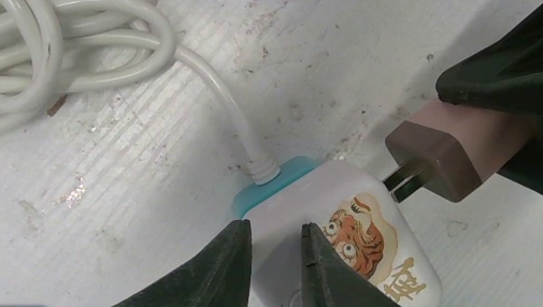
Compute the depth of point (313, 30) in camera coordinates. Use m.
About 0.232 m
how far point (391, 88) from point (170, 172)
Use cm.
About 12.0 cm
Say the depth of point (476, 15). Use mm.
About 242 mm
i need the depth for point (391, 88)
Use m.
About 0.240 m
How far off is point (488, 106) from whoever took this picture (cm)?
About 16.2 cm
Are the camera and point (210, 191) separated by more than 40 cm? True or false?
False
